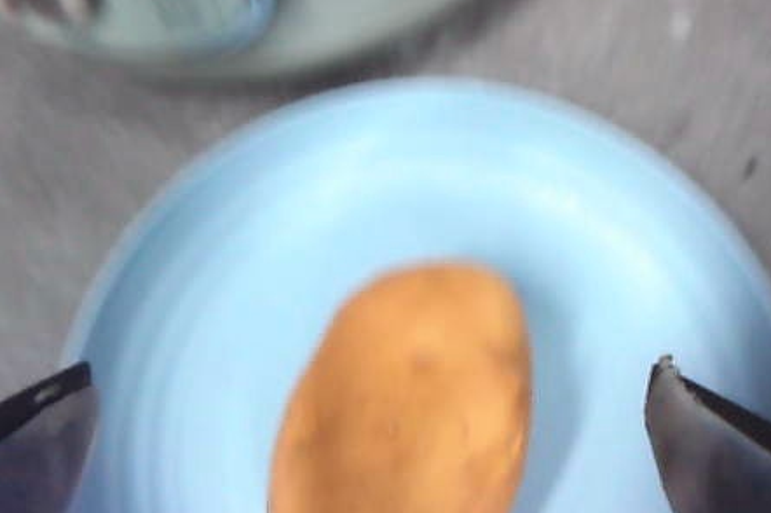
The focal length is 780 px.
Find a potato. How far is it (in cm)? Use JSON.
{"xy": [405, 435], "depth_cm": 17.0}
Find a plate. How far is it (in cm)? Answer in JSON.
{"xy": [623, 218], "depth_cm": 23.7}
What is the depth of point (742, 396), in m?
0.216
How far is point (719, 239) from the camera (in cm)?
22.0
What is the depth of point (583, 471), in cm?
22.0
